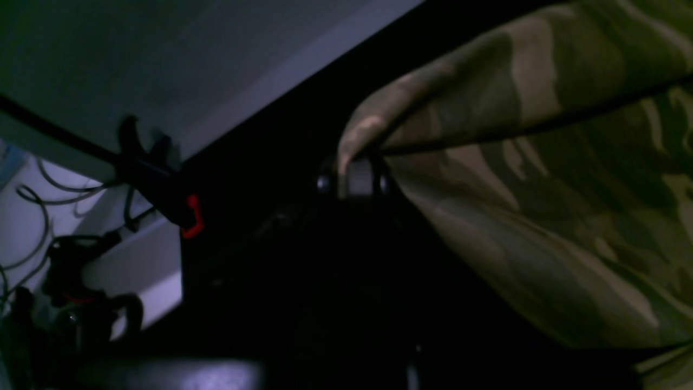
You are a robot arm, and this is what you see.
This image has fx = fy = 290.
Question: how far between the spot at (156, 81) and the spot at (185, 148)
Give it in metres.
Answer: 0.094 m

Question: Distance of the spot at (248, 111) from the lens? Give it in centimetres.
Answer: 39.3 cm

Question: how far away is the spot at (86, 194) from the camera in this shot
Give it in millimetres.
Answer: 516 mm

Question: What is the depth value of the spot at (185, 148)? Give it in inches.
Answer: 16.9 in

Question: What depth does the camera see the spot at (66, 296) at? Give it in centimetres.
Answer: 38.0 cm

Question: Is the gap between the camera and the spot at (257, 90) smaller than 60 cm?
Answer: yes

